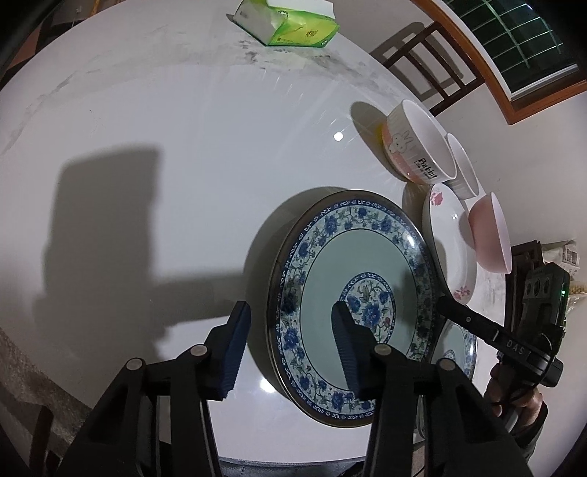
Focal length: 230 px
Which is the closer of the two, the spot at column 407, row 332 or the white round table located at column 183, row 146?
the white round table located at column 183, row 146
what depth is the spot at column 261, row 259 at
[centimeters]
15.1 centimeters
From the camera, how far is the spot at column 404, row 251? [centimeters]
20.8 centimeters
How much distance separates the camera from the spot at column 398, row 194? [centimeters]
24.4 centimeters
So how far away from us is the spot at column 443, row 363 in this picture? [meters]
0.063 meters
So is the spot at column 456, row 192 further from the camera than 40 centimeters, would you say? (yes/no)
no
